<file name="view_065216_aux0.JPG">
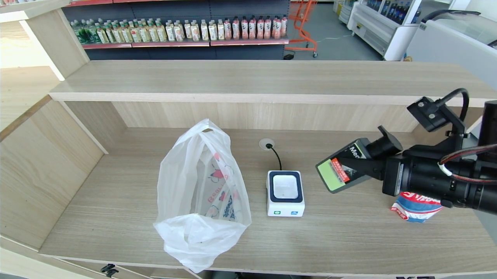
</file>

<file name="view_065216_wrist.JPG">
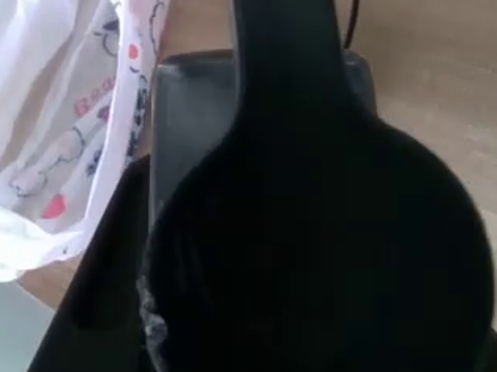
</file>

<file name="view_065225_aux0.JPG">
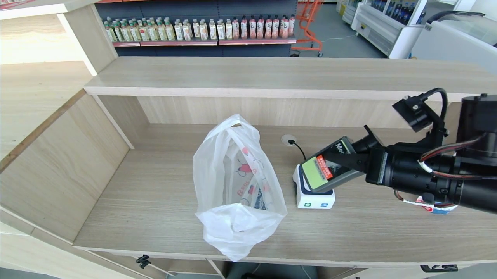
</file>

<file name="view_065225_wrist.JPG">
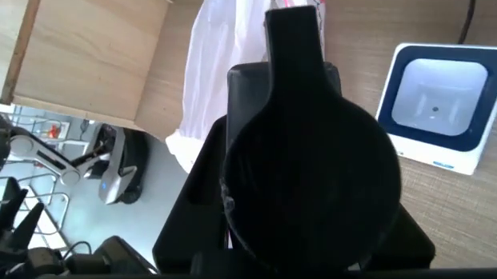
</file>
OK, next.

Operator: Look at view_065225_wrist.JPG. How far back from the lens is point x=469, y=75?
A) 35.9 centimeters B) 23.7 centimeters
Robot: B)
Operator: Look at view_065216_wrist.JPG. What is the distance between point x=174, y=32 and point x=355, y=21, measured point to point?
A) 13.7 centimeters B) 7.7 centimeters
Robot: A)
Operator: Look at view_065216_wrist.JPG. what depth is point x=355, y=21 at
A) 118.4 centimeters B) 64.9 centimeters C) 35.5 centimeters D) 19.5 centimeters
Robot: C)
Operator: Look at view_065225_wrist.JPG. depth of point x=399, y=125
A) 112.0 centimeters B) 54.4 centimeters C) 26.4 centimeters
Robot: C)
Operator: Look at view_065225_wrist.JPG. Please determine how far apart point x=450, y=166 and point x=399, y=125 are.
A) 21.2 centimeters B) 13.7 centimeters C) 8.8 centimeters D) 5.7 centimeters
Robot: D)
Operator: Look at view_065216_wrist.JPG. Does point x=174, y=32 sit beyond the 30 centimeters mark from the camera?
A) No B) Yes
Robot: B)
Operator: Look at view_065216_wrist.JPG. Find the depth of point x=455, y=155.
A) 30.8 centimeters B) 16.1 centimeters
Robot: A)
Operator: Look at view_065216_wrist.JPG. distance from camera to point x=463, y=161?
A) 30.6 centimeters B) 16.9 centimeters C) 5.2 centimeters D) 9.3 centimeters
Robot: A)
